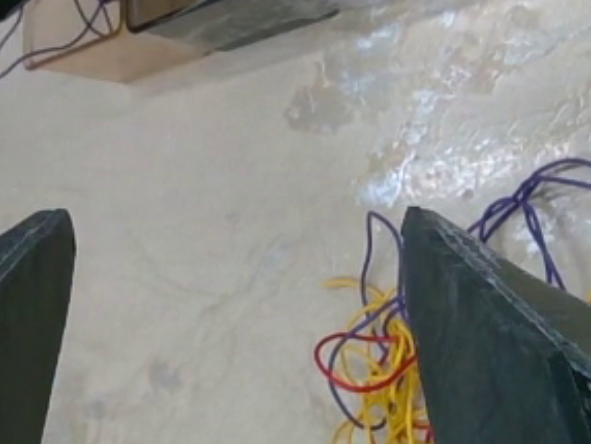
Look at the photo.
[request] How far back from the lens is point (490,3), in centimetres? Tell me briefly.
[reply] Judging by eye, point (490,3) is 33.0 cm from the camera.
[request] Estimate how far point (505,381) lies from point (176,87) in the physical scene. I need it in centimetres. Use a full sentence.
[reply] The real-world distance between point (176,87) and point (505,381) is approximately 36.2 cm.
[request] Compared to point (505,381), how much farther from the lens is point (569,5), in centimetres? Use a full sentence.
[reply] The camera's distance to point (569,5) is greater than its distance to point (505,381) by 21.4 cm.
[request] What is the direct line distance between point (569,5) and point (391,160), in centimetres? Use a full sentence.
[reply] Taking depth into account, point (569,5) and point (391,160) are 9.5 cm apart.
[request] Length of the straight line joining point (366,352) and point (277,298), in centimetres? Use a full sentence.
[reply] The actual distance between point (366,352) and point (277,298) is close to 5.3 cm.
